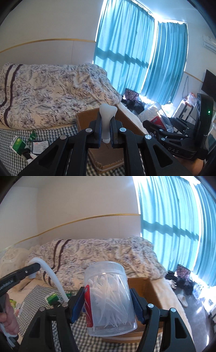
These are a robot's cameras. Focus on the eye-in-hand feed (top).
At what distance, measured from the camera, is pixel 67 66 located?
0.724 m

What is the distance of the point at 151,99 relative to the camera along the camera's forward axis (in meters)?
2.046

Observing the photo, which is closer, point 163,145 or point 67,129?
point 163,145

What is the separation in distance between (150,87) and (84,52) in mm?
1871

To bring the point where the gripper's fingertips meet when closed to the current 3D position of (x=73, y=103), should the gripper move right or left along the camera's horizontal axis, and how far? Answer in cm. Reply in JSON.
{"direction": "left", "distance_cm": 20.5}

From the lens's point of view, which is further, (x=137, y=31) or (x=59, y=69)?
(x=137, y=31)

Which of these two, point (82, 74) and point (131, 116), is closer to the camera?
point (131, 116)

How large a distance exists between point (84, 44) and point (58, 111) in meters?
0.983

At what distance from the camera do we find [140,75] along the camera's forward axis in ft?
6.391

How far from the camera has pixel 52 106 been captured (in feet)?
1.465

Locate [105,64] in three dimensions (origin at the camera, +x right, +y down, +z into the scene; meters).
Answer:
(0.017, -0.511, 1.415)

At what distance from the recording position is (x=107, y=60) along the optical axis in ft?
4.570

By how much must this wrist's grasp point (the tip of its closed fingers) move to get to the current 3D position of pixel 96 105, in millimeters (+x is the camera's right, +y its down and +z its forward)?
(-56, 48, 409)

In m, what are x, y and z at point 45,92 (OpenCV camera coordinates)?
(-0.449, -0.002, 0.513)

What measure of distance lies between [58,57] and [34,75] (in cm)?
51.3

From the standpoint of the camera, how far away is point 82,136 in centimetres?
6.7

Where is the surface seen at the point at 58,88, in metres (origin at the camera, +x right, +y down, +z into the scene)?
(-0.354, -0.032, 0.567)

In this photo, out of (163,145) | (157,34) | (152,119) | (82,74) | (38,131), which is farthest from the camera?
(157,34)

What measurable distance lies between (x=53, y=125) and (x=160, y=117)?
519 millimetres

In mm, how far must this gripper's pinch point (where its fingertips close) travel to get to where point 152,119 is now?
105

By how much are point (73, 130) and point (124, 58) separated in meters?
1.504

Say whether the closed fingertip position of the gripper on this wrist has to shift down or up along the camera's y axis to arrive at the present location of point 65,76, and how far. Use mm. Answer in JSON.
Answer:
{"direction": "up", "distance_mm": 169}

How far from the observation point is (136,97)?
6.460 ft

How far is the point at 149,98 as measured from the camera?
2122 mm

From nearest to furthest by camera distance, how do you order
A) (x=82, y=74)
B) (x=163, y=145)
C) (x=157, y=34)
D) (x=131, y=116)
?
(x=163, y=145) → (x=131, y=116) → (x=82, y=74) → (x=157, y=34)

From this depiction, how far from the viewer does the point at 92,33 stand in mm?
981

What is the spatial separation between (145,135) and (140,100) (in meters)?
2.144
